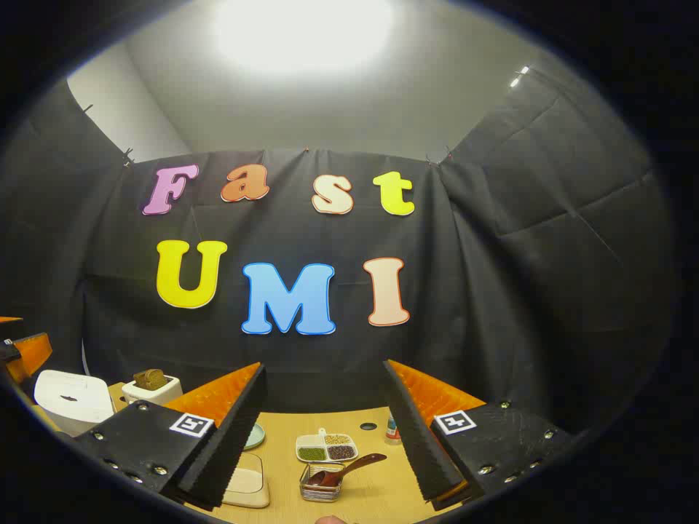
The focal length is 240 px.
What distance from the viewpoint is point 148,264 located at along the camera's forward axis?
0.72 meters

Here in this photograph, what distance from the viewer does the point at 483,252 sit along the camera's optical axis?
821 millimetres

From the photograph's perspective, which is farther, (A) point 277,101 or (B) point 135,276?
(A) point 277,101

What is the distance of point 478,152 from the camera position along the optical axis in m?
0.89

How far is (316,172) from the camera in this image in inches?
41.59

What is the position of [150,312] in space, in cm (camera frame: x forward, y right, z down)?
(67.5, -79.5, 23.3)

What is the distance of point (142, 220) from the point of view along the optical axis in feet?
2.50

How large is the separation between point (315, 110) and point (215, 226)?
1800 millimetres

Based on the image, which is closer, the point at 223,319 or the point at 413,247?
the point at 223,319

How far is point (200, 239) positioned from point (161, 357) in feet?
1.93

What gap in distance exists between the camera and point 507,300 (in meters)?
0.68

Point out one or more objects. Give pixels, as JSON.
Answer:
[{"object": "wooden spoon", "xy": [336, 477]}]

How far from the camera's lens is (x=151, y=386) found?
1.232 feet

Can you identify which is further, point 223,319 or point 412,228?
point 412,228

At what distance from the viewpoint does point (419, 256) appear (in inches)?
39.22

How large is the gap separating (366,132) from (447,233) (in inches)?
68.20

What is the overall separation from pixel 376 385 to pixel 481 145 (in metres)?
1.29

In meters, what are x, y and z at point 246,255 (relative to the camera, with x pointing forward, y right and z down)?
(0.848, -0.397, -0.029)
